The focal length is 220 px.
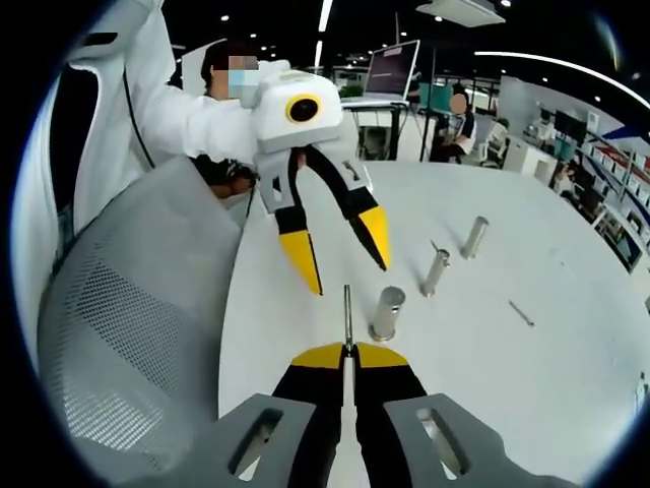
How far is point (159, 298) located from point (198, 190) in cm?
16.8

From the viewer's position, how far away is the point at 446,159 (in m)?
1.914

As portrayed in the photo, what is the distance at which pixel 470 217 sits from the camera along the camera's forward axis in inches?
14.24

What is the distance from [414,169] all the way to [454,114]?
1531mm

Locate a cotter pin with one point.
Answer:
[347, 316]

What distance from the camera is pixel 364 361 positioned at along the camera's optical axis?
3.45 inches

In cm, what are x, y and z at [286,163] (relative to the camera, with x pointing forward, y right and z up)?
(16.9, -4.3, 7.3)

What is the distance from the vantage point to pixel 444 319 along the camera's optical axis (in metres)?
0.207

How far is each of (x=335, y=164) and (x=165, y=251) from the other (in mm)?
220

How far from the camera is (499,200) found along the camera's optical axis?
1.398 feet

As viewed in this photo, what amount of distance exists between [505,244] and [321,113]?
36.2cm

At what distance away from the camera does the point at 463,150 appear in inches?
70.77

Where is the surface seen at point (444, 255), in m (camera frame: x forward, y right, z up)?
(0.193, 0.104, -0.007)

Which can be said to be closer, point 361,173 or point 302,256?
point 302,256

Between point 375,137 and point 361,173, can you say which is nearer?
point 361,173

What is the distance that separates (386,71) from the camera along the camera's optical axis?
0.585 metres

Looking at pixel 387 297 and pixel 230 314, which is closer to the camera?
pixel 387 297

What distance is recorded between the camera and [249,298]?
232 millimetres
